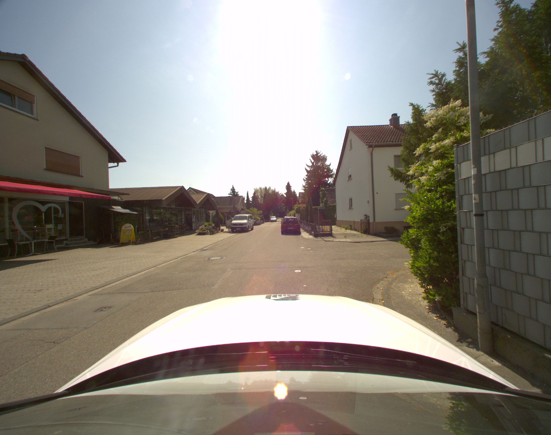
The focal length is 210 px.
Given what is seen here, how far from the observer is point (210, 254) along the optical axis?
915cm

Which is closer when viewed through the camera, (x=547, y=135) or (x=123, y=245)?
(x=547, y=135)

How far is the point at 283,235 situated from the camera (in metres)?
16.6

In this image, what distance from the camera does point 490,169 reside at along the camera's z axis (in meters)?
2.21

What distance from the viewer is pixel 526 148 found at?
1887 mm

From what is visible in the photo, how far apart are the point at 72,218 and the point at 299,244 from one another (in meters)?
14.7

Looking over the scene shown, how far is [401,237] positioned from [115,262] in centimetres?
1006

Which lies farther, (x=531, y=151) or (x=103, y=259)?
(x=103, y=259)

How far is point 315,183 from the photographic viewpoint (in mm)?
56033

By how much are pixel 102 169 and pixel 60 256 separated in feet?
25.0

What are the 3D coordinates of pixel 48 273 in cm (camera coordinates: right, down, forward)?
(-766, 186, 684)

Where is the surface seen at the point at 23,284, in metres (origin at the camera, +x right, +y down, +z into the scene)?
(-7.07, 1.85, 5.69)

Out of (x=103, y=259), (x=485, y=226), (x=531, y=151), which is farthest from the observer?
(x=103, y=259)

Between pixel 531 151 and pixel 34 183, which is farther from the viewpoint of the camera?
pixel 34 183

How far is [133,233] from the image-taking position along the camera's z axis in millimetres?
13921

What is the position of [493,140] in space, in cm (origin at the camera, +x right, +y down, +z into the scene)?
(225, -79, 217)

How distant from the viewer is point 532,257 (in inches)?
73.6

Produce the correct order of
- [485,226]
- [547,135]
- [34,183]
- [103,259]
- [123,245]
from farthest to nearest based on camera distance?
1. [123,245]
2. [34,183]
3. [103,259]
4. [485,226]
5. [547,135]

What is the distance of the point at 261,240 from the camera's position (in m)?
13.5

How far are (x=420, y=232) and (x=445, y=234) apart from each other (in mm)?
474

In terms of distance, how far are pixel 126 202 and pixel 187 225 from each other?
21.1 feet

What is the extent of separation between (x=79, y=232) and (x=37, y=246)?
277cm

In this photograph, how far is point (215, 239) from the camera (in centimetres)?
1643
